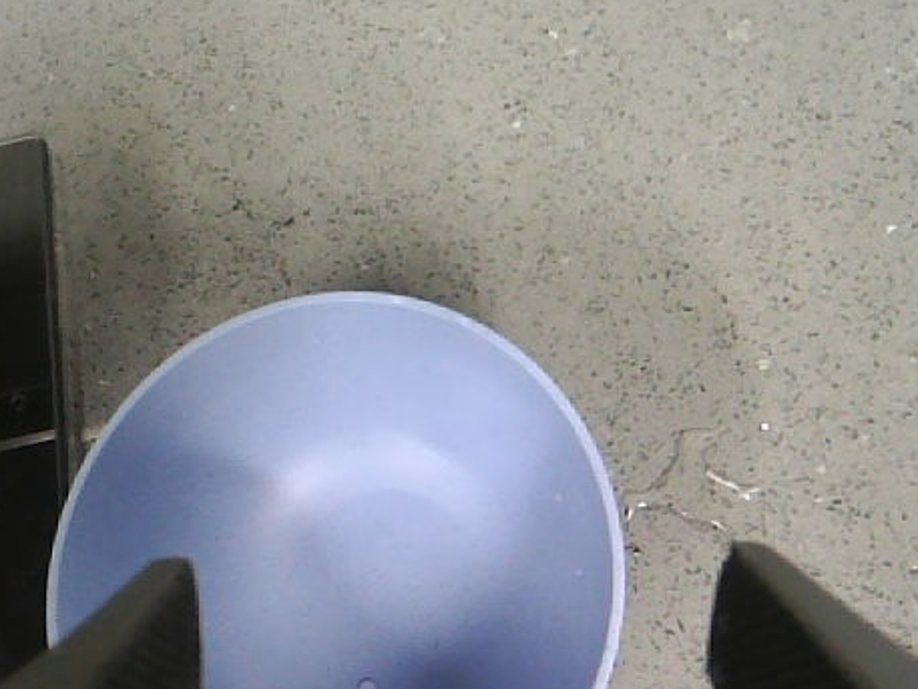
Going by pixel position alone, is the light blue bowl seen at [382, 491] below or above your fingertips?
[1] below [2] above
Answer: 2
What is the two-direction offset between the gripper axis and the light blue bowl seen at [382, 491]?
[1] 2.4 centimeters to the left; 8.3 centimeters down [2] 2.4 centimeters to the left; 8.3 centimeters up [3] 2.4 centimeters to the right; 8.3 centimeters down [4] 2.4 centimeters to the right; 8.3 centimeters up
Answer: 1
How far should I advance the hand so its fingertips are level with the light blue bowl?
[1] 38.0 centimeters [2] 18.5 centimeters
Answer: 2
